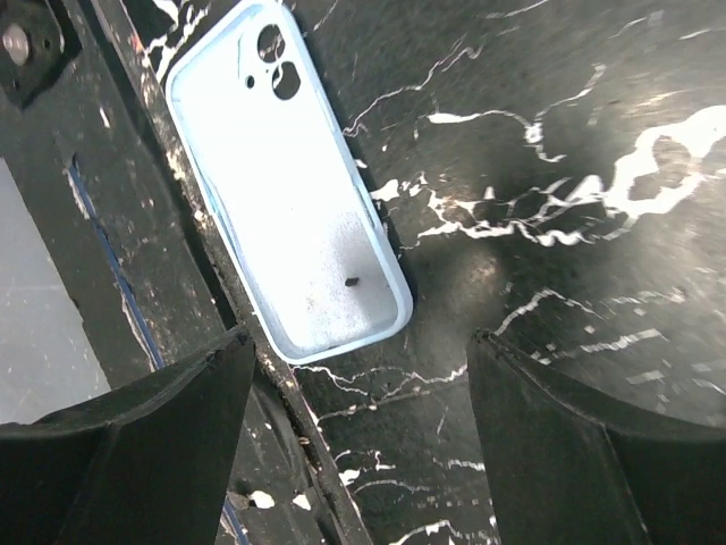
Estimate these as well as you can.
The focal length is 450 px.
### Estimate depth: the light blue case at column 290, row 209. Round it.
20 cm

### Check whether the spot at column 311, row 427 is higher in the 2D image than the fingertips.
no

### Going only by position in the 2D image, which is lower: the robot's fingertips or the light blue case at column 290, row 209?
the robot's fingertips

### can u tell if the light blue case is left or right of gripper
left

